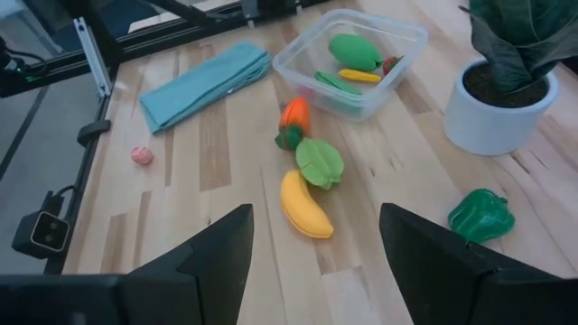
Input: For alignment with the green fruit located at (356, 53), would you move the gripper left or right?
Output: Right.
Input: What's the straight-line gap from fingertip to the banana located at (308, 218)? Report lengths in mm.
Output: ~213 mm.
Input: Would the hand remain short of the green fruit located at (356, 53) following a 270 mm forward move along its axis? (Y/N)
Output: Y.
